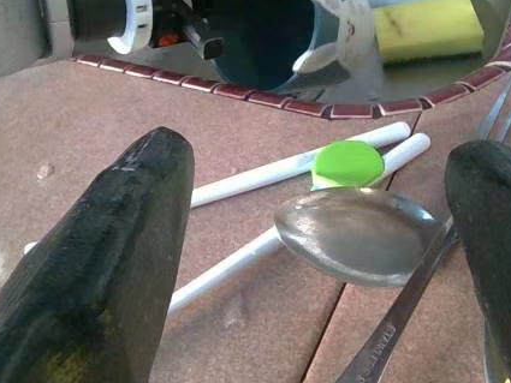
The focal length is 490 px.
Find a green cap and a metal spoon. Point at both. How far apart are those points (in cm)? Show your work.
Green cap: at (348, 163), depth ≈ 17.7 cm
Metal spoon: at (356, 234), depth ≈ 15.4 cm
Gap in the image plane ≈ 2.1 cm
Depth gap = 17.7 - 15.4 = 2.3 cm
Distance = √(gap in the image plane² + depth gap²) = √(2.1² + 2.3²) = 3.1 cm
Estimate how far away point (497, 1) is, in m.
0.443
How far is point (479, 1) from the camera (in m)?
0.460
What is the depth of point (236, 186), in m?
0.188
